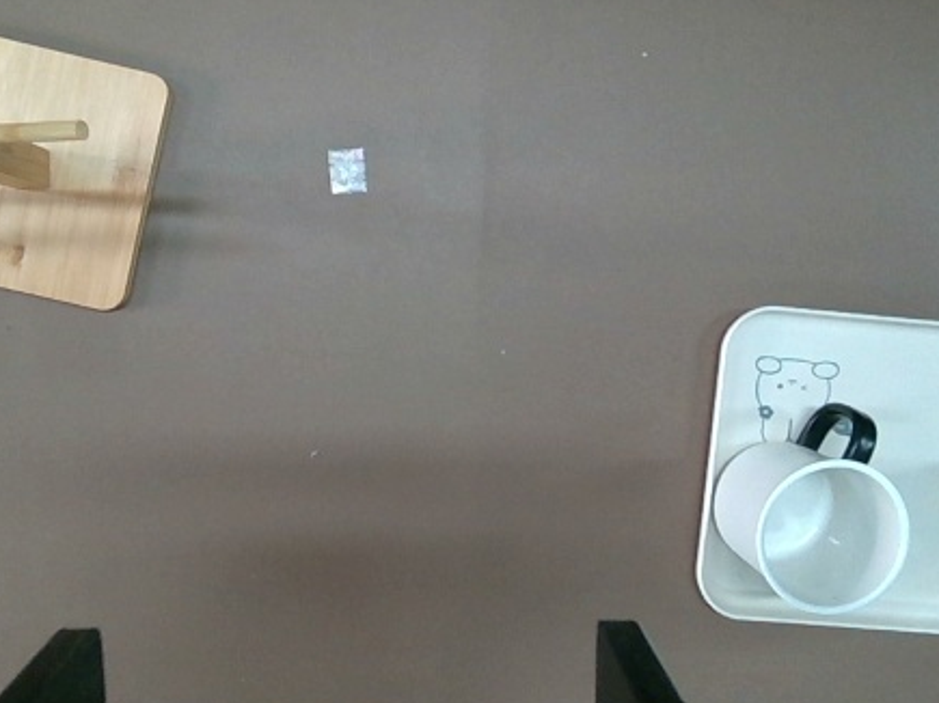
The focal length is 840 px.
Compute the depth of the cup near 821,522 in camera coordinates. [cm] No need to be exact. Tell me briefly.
It's about 59 cm away.
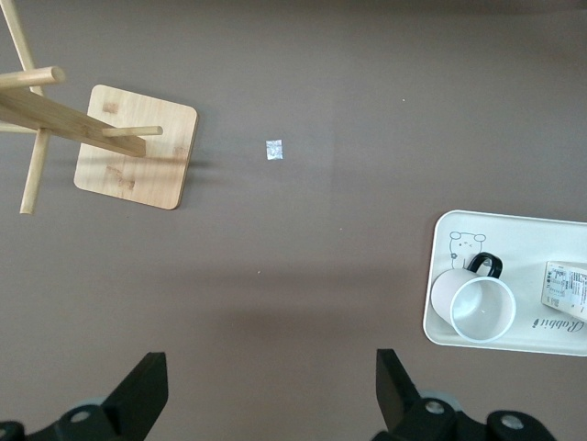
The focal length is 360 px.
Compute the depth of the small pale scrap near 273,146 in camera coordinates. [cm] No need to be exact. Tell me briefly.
It's about 56 cm away.
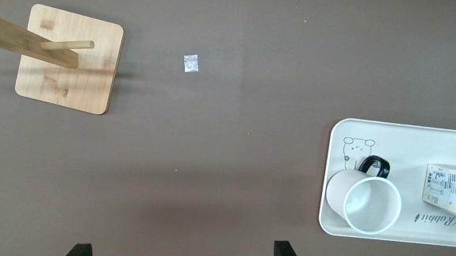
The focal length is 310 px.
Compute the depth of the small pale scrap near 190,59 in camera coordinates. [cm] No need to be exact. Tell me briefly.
It's about 55 cm away.
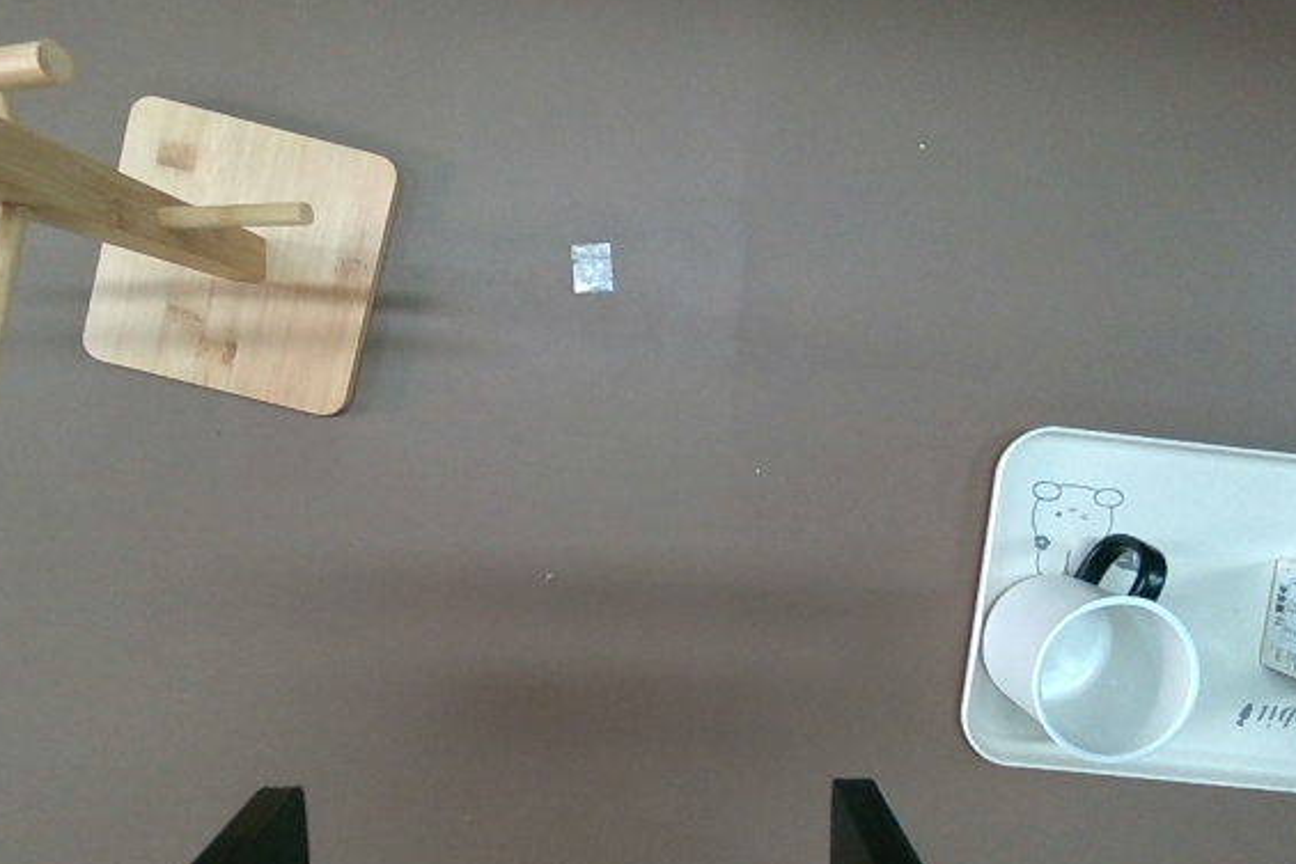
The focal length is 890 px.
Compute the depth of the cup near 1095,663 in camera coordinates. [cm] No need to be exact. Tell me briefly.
It's about 58 cm away.
